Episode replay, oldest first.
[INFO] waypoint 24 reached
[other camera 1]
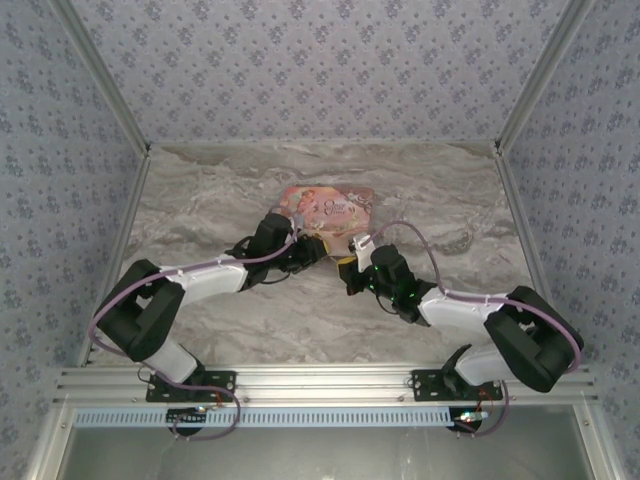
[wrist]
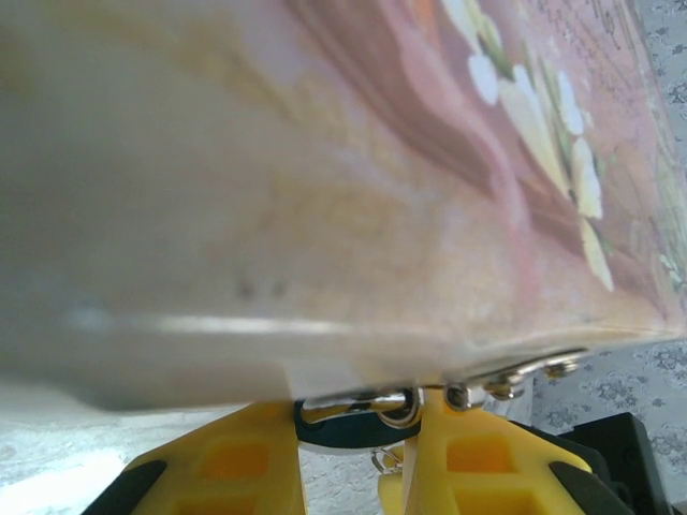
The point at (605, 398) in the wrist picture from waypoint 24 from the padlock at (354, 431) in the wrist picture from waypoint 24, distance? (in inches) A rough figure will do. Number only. 26
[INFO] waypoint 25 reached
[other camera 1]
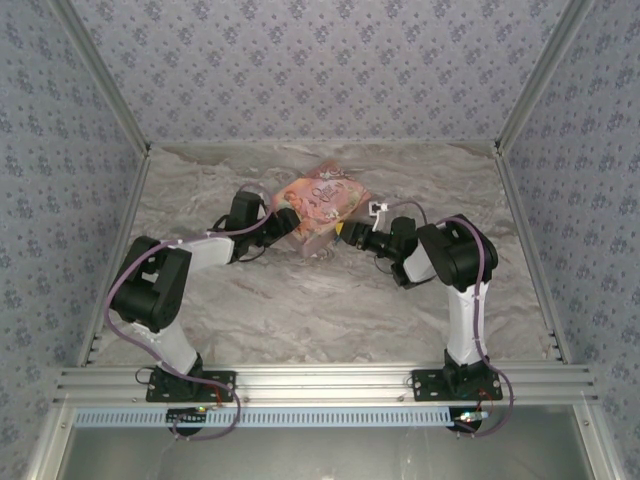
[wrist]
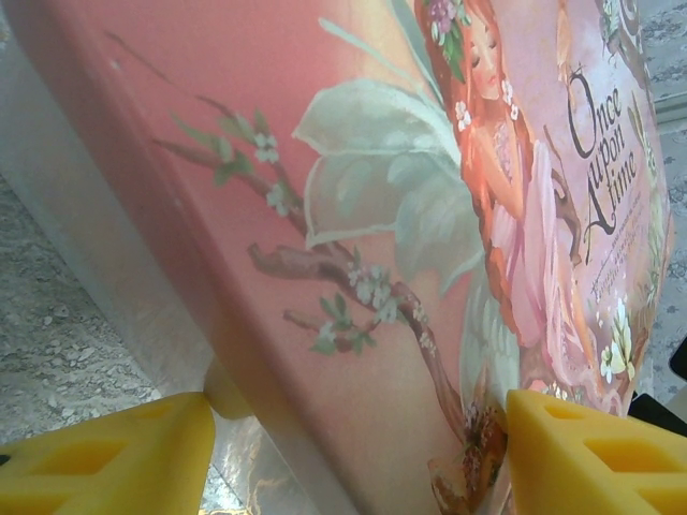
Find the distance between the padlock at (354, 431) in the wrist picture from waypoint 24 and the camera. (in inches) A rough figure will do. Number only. 3
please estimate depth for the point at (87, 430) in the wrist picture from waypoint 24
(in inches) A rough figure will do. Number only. 5
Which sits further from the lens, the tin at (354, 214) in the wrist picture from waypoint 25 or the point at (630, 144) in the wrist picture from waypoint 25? point at (630, 144) in the wrist picture from waypoint 25
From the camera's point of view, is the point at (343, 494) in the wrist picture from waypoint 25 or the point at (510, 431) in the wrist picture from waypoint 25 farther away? point at (510, 431) in the wrist picture from waypoint 25
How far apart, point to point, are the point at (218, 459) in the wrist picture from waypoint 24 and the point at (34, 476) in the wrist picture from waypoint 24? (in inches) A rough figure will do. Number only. 4
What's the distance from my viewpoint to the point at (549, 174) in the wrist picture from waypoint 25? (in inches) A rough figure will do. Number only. 4
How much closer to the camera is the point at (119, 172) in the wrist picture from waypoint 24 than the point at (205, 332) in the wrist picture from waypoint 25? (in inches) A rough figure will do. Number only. 1
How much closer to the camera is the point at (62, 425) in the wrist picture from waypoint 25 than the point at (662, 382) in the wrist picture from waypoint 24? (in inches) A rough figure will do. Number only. 17
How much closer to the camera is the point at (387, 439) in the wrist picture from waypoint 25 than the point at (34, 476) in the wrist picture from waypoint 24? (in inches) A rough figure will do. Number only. 2
